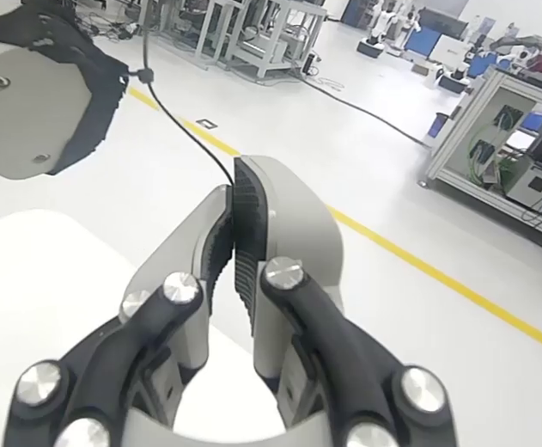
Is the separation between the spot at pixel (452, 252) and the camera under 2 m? no
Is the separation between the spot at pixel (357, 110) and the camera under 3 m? no
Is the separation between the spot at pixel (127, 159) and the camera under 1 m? no
